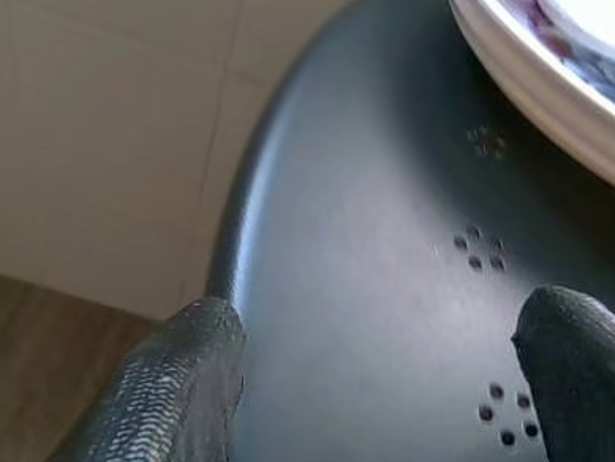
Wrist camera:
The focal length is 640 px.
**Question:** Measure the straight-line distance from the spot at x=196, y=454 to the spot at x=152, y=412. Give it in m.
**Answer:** About 0.008m apart.

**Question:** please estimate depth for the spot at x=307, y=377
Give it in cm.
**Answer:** Close to 13.7cm.

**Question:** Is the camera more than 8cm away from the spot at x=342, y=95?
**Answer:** yes

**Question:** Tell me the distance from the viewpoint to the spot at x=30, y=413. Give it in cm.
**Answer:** That's 76.4cm.

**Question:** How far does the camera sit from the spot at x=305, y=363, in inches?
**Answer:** Close to 5.5in.

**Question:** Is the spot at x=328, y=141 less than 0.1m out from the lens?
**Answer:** no

